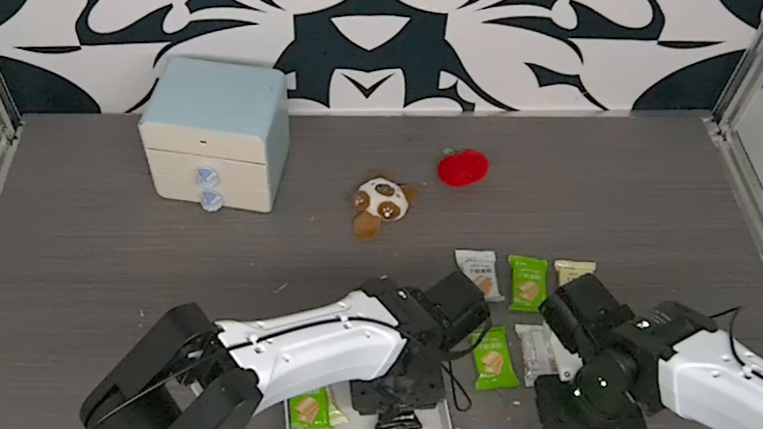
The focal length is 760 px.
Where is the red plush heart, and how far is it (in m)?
(467, 168), 1.137 m
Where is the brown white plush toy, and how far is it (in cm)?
(380, 198), 108.2 cm
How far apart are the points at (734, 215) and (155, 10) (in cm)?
90.2
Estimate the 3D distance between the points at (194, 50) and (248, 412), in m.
0.77
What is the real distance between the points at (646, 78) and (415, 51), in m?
0.38
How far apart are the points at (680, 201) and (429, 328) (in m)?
0.65
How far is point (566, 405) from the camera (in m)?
0.76
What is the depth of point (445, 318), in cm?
72.5
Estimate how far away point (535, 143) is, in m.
1.21
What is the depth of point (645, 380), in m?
0.61
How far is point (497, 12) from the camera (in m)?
1.12
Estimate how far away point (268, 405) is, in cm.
53.0
